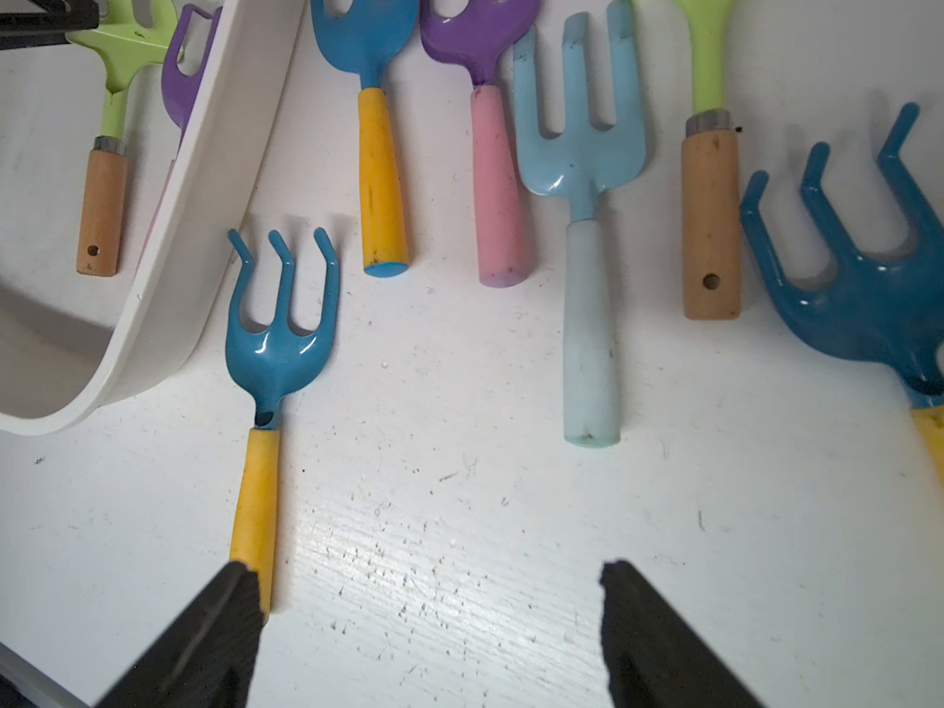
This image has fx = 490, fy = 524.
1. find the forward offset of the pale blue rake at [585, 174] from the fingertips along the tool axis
19.0 cm
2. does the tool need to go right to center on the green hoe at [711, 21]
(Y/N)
Y
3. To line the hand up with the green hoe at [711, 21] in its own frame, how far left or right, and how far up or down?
Right: 13.4 cm, up: 9.6 cm
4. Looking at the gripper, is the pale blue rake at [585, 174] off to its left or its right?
Right
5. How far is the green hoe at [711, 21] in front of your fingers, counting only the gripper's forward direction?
19.7 cm
